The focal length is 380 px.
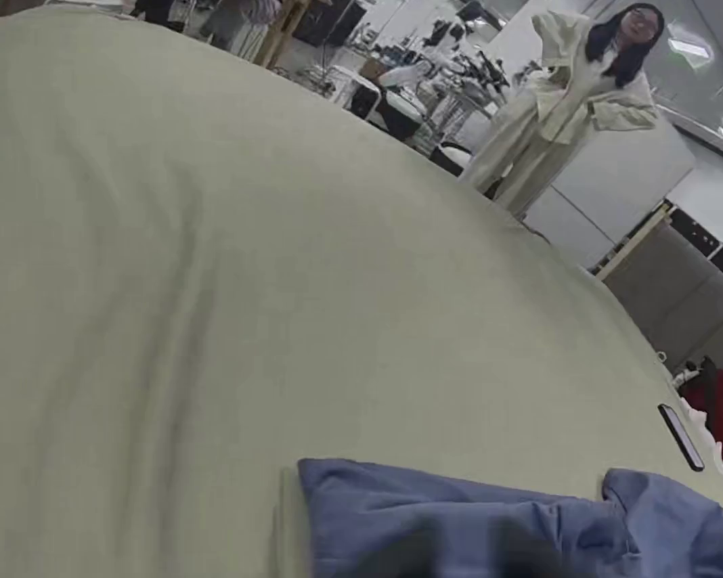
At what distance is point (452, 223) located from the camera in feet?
2.196

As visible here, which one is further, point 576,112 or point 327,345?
point 576,112

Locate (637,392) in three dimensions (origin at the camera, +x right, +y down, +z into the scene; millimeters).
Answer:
(513, 185, 573)

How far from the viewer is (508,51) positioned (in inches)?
184.90

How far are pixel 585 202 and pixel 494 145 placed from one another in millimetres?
1963

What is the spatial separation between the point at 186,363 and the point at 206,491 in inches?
2.82

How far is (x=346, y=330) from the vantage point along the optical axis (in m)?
0.289

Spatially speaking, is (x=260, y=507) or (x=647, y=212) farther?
(x=647, y=212)

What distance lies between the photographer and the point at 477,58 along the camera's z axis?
8.631 feet

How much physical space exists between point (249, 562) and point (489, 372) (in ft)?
0.917

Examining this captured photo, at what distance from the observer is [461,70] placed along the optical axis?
3109 millimetres

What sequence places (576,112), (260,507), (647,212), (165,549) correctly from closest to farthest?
(165,549) → (260,507) → (576,112) → (647,212)

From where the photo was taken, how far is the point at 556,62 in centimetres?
126.5

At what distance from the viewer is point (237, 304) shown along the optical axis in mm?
253

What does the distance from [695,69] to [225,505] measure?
8.928 meters

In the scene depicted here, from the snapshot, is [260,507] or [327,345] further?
[327,345]

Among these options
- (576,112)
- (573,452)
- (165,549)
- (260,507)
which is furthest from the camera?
(576,112)

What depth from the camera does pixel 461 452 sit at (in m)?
0.245

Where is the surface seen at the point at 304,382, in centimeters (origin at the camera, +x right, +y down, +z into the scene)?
(-3.6, 5.5, 23.0)

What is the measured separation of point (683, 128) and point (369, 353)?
9341 mm

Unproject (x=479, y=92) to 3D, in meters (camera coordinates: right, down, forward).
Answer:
(0.967, -1.864, 3.212)

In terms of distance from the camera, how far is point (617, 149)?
264.5 centimetres

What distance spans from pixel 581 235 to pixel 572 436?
3364 millimetres
